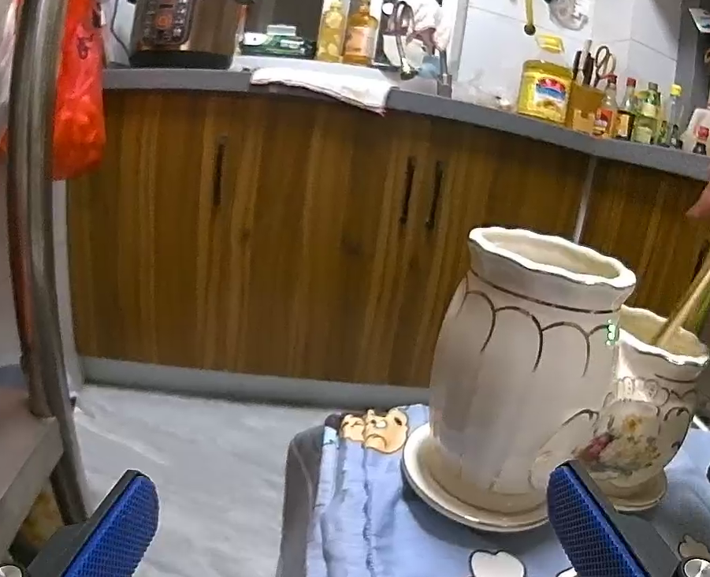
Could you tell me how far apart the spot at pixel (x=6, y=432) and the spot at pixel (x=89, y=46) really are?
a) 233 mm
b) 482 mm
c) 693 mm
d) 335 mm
c
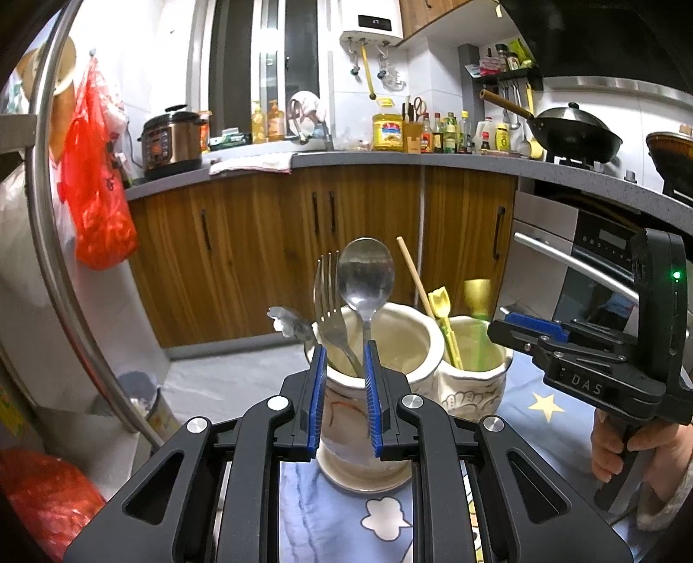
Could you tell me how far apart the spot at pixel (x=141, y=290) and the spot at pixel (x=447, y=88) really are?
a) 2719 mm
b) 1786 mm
b
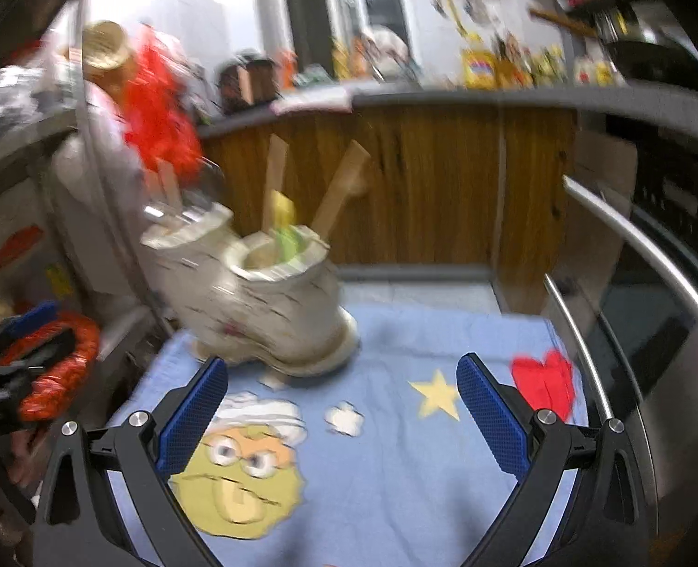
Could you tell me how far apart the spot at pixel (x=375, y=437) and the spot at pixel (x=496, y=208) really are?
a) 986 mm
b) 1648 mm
a
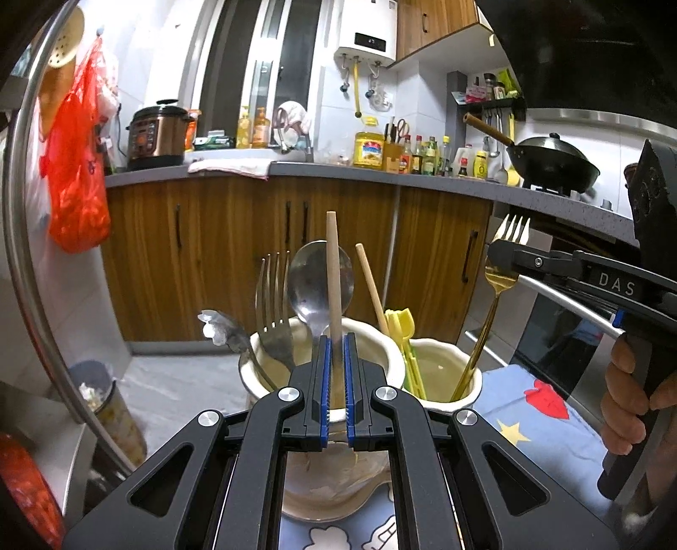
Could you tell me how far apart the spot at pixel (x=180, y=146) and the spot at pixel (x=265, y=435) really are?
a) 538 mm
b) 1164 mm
b
